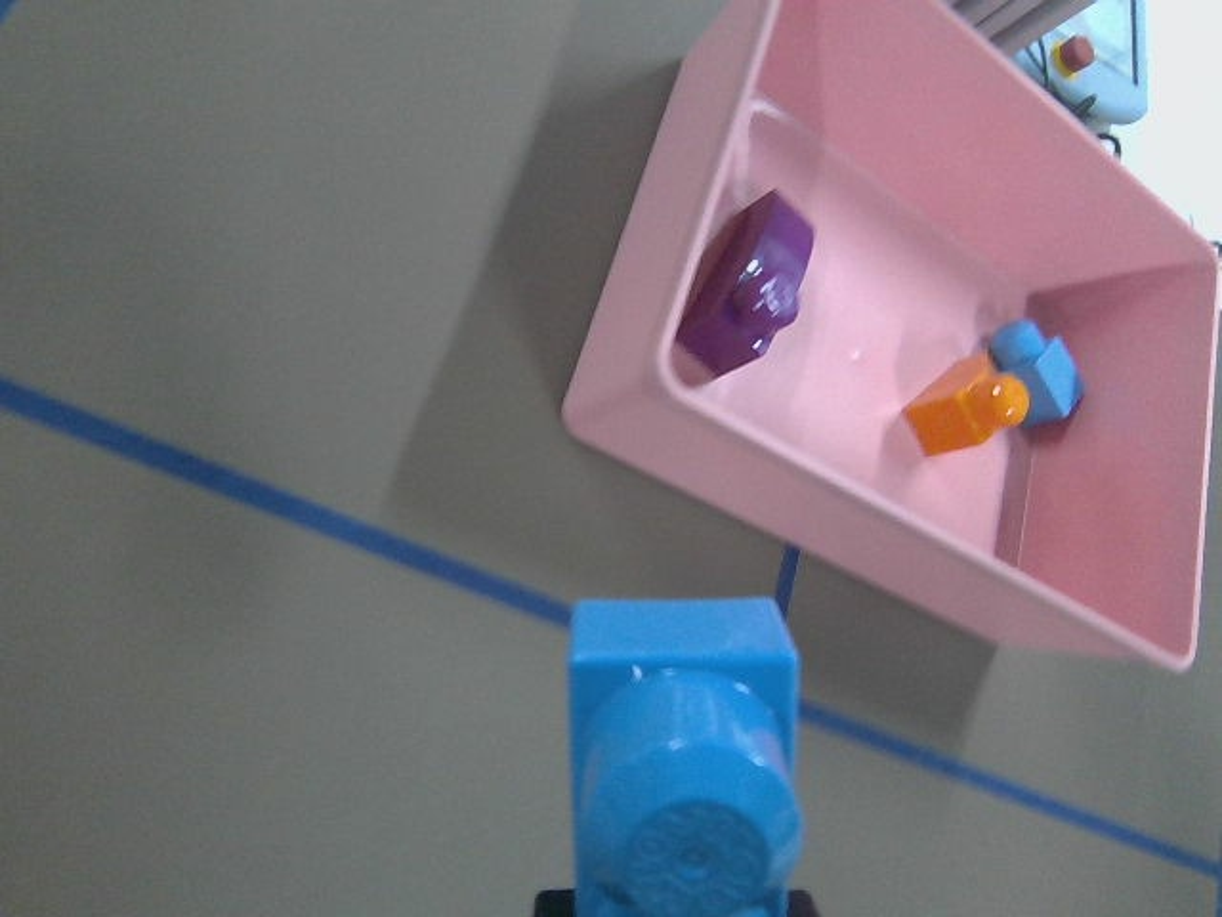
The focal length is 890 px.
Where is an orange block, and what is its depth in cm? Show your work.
Pixel: (974, 400)
Endpoints: (915, 431), (1014, 378)
Size in pixels = √((1014 - 915)² + (431 - 378)²) = 112 px
Real size ≈ 5.8 cm
Distance from the camera = focal length × real size / size in pixels = 890 × 5.8 / 112 = 46.1 cm
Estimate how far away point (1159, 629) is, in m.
0.445
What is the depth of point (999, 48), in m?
0.507
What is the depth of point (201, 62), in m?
0.355
